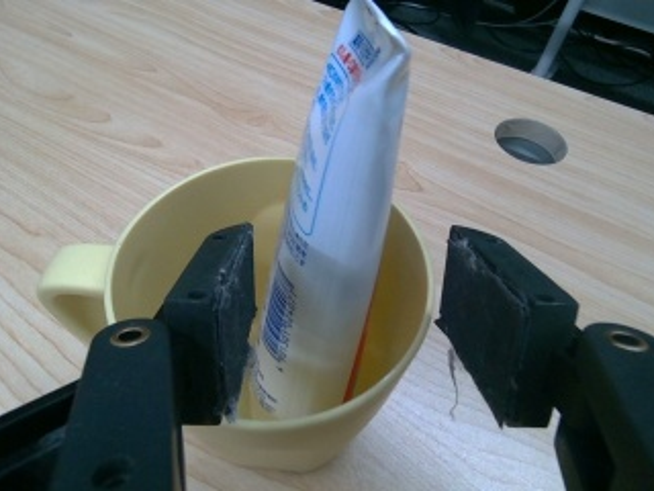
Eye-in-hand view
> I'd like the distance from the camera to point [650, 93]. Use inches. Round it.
Around 61in.
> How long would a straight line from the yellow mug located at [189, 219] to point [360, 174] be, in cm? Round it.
Looks like 7cm.
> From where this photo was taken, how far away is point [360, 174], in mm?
That's 97mm.
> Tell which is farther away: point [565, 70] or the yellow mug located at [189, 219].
The farther one is point [565, 70].
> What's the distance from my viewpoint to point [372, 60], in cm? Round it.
I'd say 9cm.
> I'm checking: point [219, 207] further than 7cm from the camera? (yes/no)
Yes
